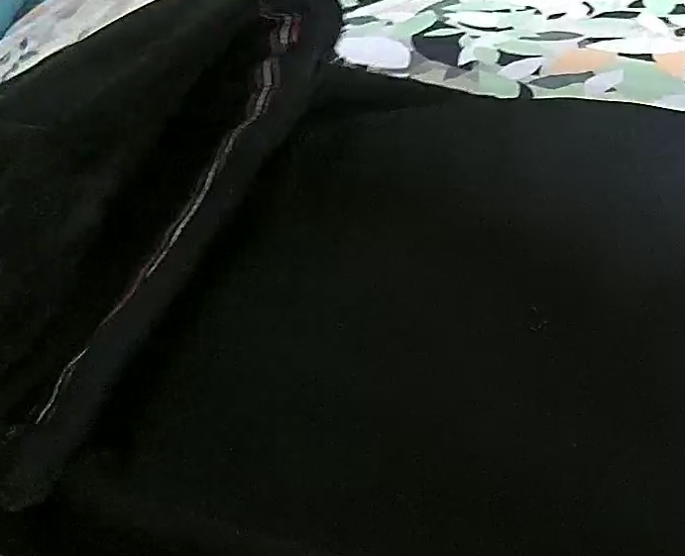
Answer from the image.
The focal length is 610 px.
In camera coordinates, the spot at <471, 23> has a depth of 10.9 in.
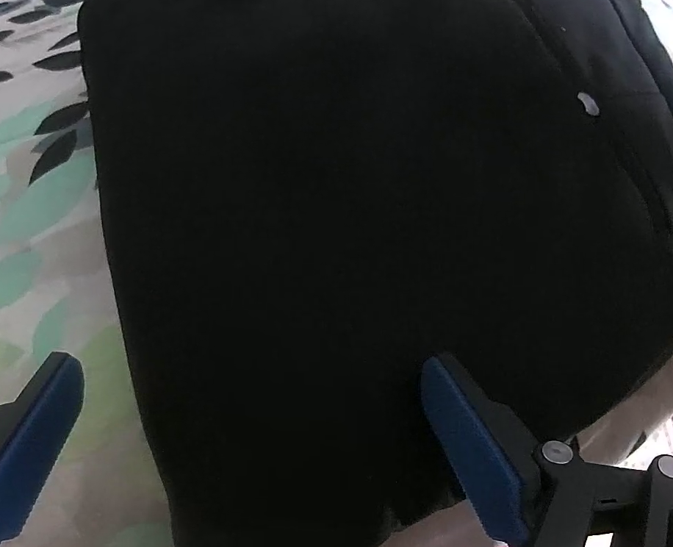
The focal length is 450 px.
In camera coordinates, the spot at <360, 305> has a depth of 5.0 in.
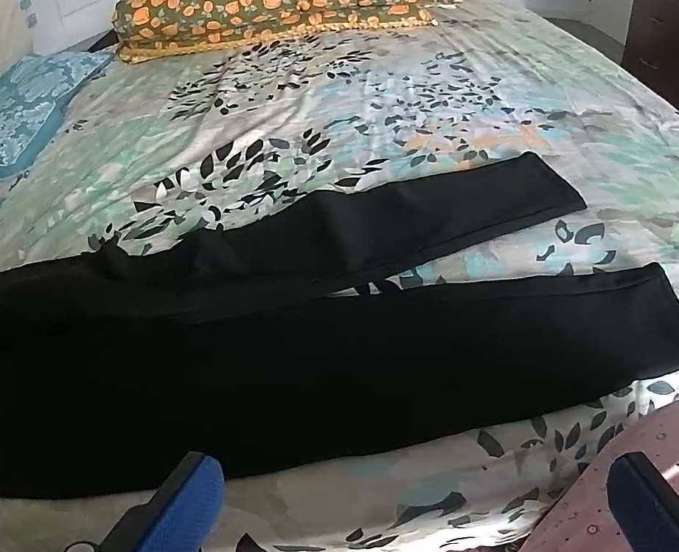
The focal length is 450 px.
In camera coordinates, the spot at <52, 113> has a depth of 41.5 in.
